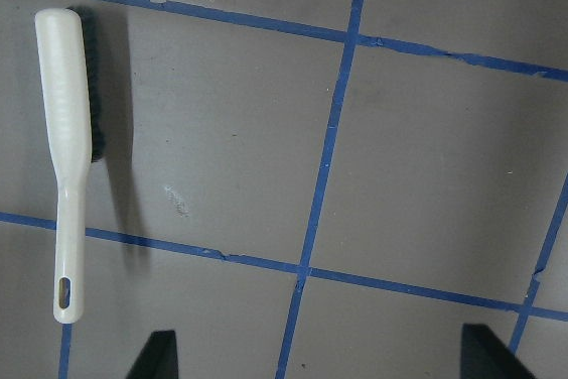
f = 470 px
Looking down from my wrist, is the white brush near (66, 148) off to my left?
yes
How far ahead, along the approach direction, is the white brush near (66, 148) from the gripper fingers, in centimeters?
Around 26.8 cm to go.
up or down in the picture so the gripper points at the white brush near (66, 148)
Up, in its own frame.
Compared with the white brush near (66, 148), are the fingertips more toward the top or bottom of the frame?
The fingertips are closer to the bottom edge than the white brush near (66, 148).
